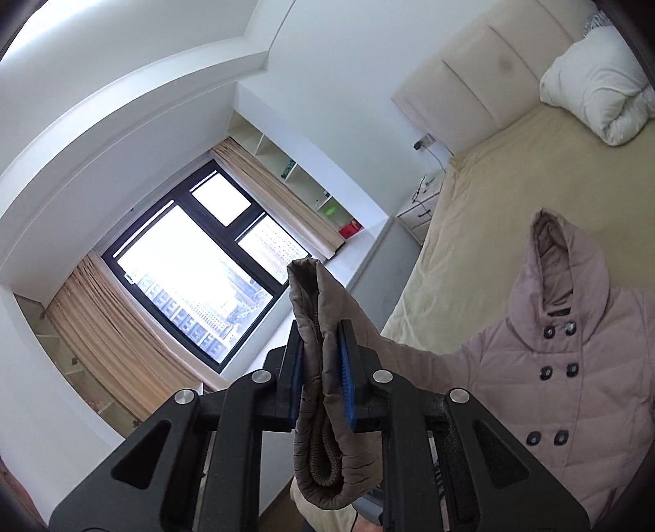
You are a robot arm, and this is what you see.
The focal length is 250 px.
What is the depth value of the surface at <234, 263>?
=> About 257 centimetres.
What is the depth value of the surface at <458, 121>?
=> About 134 centimetres.
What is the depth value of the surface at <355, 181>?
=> About 212 centimetres.
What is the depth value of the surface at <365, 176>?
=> About 217 centimetres.
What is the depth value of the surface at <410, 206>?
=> About 193 centimetres.
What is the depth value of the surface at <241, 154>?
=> About 264 centimetres.
